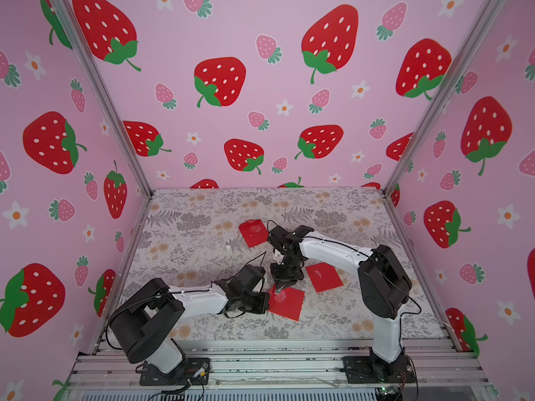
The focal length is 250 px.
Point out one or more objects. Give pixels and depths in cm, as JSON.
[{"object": "aluminium base rails", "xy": [305, 370], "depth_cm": 77.0}]
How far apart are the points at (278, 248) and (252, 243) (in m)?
0.303
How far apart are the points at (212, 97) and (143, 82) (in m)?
0.240
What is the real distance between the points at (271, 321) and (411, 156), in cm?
90.1
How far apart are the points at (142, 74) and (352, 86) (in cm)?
73.4
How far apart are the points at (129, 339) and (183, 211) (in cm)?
76.9
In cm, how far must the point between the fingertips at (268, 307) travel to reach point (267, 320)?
4.3
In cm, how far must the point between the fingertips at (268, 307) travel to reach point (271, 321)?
4.6
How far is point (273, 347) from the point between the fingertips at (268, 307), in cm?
12.3
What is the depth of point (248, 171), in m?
1.195
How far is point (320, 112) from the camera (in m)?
0.973
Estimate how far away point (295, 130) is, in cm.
102.9
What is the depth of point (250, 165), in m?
1.164
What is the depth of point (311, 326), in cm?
84.0
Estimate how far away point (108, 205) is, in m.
0.945
